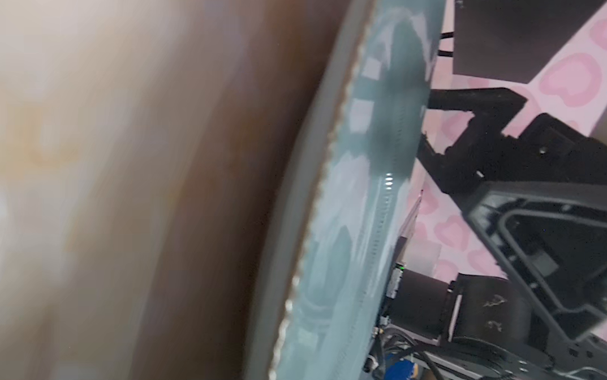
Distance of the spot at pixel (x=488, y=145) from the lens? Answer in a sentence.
The range from the camera to the spot at pixel (x=488, y=145) is 0.247 metres.
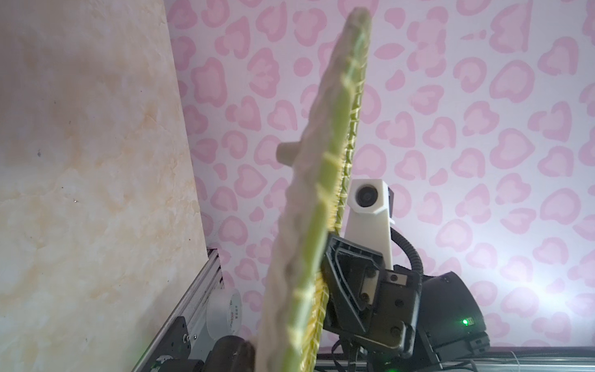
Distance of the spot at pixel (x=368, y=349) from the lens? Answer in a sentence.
The range from the camera to the spot at pixel (x=368, y=349) is 0.212 metres.
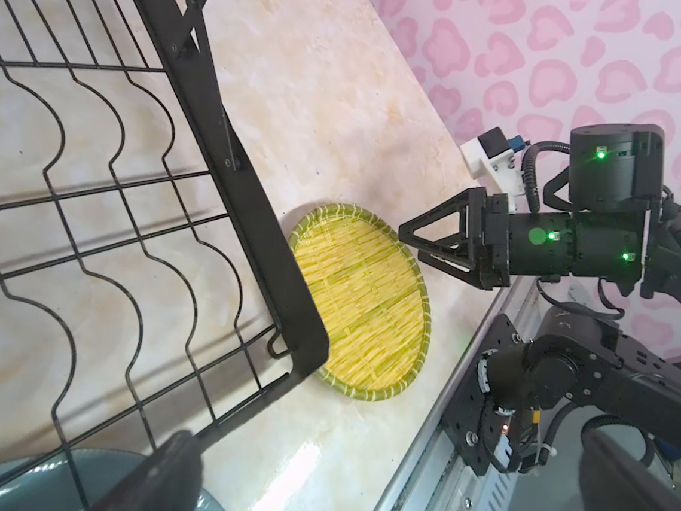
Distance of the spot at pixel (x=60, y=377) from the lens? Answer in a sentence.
The range from the camera to the spot at pixel (x=60, y=377) is 0.255 metres.
